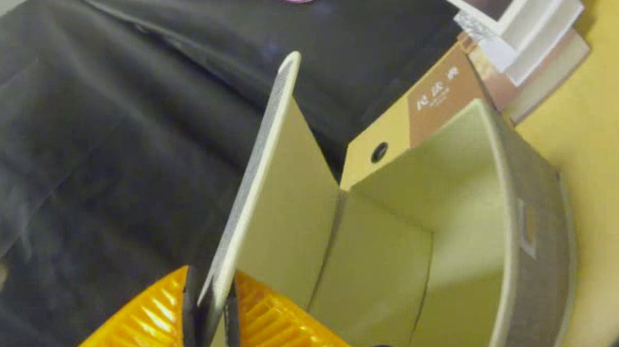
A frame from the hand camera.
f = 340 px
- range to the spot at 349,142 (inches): 45.8
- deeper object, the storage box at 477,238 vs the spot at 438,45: spot at 438,45
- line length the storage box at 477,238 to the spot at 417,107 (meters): 0.383
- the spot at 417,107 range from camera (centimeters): 67.0
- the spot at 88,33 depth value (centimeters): 87.4
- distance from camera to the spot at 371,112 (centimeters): 113.2
